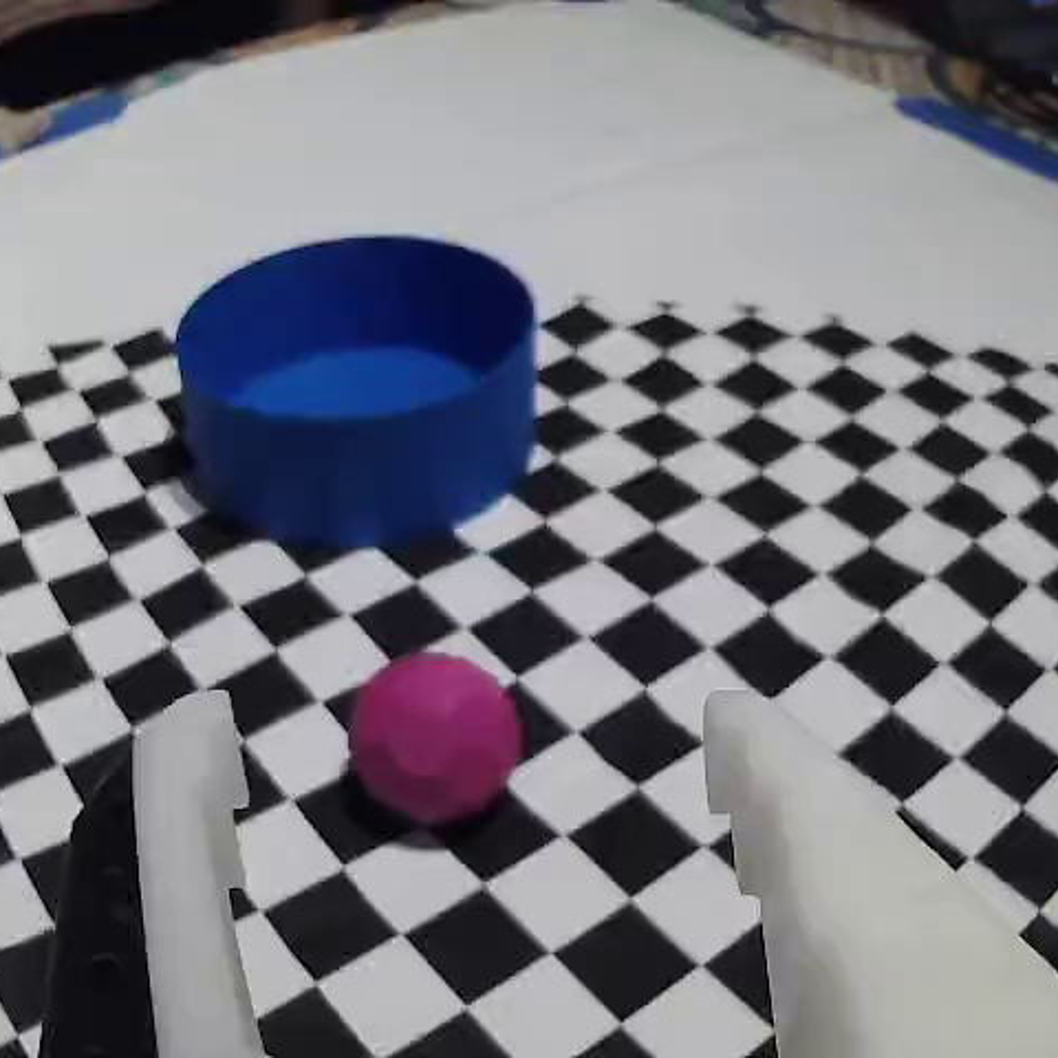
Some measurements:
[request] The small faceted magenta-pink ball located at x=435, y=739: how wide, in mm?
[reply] 32 mm
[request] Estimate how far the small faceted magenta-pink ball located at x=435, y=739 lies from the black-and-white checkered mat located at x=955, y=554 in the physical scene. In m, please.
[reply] 0.156 m
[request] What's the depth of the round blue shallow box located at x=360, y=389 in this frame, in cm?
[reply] 36.0 cm
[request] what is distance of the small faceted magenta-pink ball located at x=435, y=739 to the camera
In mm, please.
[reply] 220 mm
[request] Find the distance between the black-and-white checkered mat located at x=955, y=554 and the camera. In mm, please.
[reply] 310 mm
